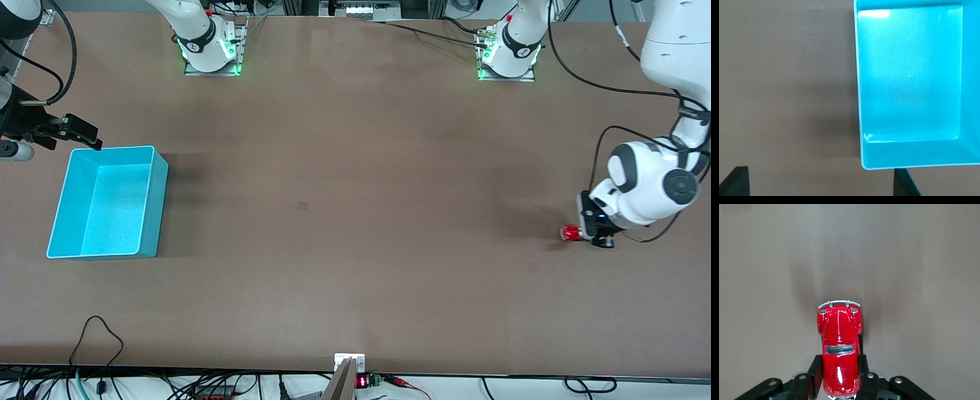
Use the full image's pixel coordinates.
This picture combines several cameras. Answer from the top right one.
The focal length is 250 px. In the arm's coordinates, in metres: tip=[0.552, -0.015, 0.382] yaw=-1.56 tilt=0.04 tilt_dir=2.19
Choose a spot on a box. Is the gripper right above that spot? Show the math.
Box: pixel (915, 84)
Where the gripper would land: (838, 88)
Gap right in the image ≈ 0.167 m
Gap up in the image ≈ 0.005 m
Image right, in the arm's axes = (cos(yaw), sin(yaw)) = (cos(-1.56), sin(-1.56)) = (0.011, -1.000)
Image up, in the arm's axes = (-sin(yaw), cos(yaw)) = (1.000, 0.011)
Move = gap right × image right + gap up × image up = 0.167 × (0.011, -1.000) + 0.005 × (1.000, 0.011) = (0.007, -0.167) m
Target = tip + move = (0.552, -0.015) + (0.007, -0.167) = (0.559, -0.182) m
Distance to move = √(0.007² + (-0.167)²) = 0.167 m
Lined up (within 0.02 m)? 0.167 ≥ 0.02, so no
